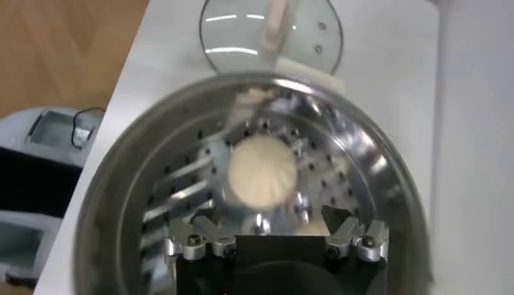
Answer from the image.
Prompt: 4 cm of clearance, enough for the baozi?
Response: No.

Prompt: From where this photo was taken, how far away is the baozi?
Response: Estimated at 26.2 cm.

